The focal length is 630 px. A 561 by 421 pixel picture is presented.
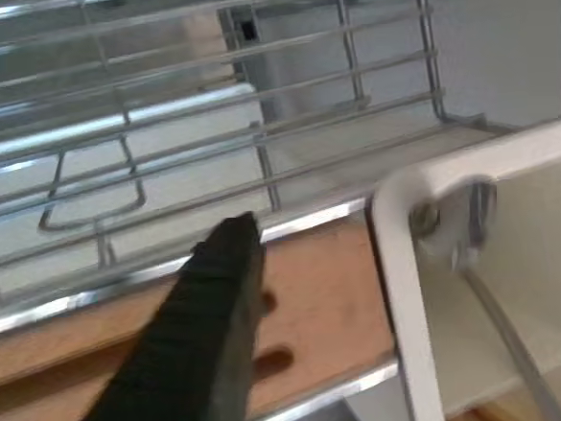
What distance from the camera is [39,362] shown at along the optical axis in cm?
15.8

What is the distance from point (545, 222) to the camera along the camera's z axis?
19.7 centimetres

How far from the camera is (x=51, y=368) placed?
16.4 centimetres

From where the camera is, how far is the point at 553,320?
209 millimetres
